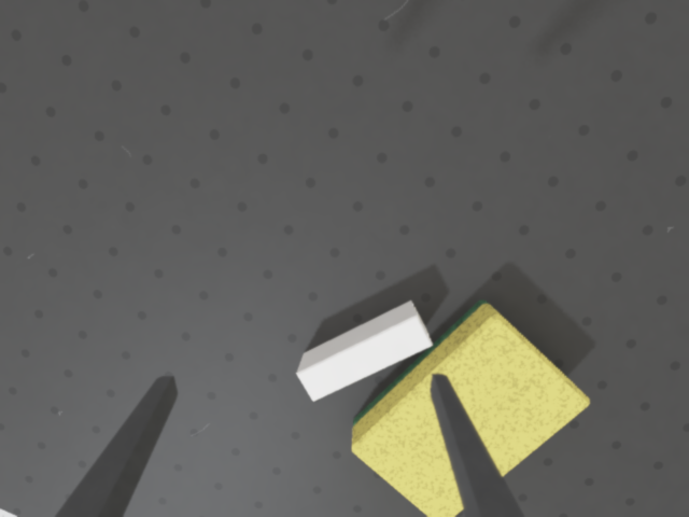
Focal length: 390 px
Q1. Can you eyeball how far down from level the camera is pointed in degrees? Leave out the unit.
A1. 78

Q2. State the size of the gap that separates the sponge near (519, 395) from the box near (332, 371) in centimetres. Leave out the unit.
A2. 1

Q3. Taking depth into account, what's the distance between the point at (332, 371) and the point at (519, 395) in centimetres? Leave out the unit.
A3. 9

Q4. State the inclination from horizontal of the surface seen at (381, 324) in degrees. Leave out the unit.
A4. 90

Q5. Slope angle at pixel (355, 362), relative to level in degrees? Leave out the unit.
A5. 0

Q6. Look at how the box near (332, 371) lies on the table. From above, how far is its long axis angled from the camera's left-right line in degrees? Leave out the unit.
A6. 28

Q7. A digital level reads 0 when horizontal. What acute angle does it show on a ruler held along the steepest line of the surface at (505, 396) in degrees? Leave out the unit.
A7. 0

